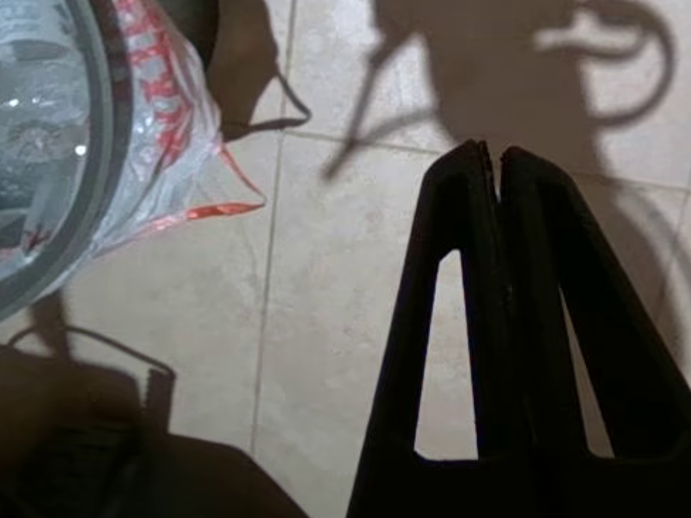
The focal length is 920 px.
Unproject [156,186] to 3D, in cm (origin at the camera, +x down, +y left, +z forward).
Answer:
(-3.6, 9.1, 45.3)

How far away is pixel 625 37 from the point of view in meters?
0.624

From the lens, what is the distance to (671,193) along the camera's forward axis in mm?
664

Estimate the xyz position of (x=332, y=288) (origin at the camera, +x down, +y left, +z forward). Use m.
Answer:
(0.023, 0.009, 0.729)

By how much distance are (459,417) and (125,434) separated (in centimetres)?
26.7

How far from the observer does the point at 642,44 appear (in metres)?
0.625

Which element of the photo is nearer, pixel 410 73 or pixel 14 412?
pixel 410 73

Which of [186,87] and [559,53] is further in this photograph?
[559,53]

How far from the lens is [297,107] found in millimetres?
677

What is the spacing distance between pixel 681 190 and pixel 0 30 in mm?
473

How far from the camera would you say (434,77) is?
654mm

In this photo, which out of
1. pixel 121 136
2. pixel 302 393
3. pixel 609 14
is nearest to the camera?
pixel 121 136

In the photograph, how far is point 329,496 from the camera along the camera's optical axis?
31.63 inches

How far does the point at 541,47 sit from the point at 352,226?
19.7cm

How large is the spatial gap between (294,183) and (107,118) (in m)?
0.308

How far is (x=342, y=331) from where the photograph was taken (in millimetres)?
741

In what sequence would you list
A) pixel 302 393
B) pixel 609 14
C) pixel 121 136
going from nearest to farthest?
pixel 121 136 < pixel 609 14 < pixel 302 393

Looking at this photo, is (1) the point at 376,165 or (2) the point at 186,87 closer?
(2) the point at 186,87

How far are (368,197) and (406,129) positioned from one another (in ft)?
0.202

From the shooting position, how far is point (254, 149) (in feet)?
2.280

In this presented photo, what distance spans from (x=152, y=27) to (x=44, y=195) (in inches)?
3.65

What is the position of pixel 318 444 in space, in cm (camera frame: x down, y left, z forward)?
(15.6, 2.1, 78.4)

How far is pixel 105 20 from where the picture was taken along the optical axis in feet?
1.299
